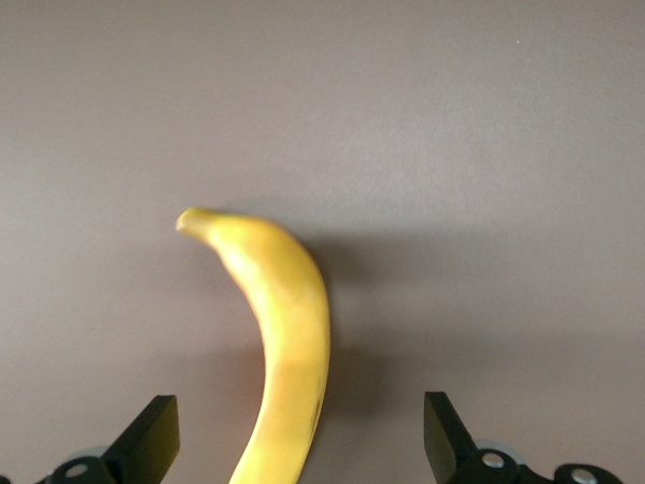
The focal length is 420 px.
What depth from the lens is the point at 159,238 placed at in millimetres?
249

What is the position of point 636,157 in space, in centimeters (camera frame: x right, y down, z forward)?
(16.7, -4.5, 21.7)

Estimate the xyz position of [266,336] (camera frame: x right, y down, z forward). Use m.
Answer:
(-0.029, 0.049, 0.217)

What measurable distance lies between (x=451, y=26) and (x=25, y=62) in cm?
24.8

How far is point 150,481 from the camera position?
0.416ft

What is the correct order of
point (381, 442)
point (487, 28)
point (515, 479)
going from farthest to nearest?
point (381, 442)
point (487, 28)
point (515, 479)

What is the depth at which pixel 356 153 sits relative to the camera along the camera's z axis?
0.233 meters

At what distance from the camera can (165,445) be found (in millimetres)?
138

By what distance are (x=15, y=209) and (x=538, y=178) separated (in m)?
0.308

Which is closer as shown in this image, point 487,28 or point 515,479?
point 515,479

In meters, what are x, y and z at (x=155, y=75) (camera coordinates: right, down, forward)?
(-0.096, -0.096, 0.242)

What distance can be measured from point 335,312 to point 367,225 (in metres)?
0.054

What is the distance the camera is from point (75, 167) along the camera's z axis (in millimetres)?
252

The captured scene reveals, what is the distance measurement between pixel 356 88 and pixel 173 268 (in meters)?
0.149

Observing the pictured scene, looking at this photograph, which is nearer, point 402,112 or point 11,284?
point 402,112

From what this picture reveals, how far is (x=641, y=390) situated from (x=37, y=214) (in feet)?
1.200

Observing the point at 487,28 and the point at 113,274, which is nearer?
the point at 487,28

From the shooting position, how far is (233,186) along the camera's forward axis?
0.242 metres

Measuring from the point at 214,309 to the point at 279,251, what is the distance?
2.44 inches

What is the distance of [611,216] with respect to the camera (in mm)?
220

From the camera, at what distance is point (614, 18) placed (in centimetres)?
21.4

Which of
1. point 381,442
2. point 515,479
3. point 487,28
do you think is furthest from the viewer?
point 381,442

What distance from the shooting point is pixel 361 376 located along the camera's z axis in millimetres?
242
